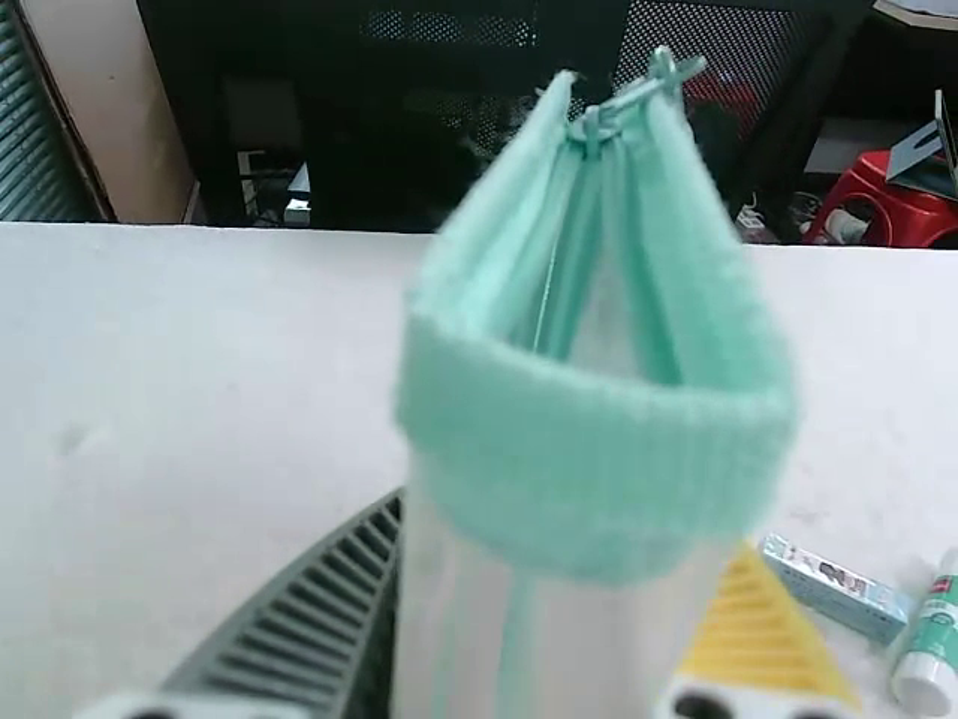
Operator: open gripper how much for the small boxed eraser @ 831,589?
Robot: 0.8in, roughly.
Operator: At what distance from the camera does the small boxed eraser @ 831,589 appear?
Robot: Maybe 10.6in.
Operator: depth from camera for the glue stick @ 928,649
Robot: Approximately 9.8in.
Operator: Give me the direct distance from the glue stick @ 928,649 to the small boxed eraser @ 831,589.
Robot: Around 1.5in, point to point.
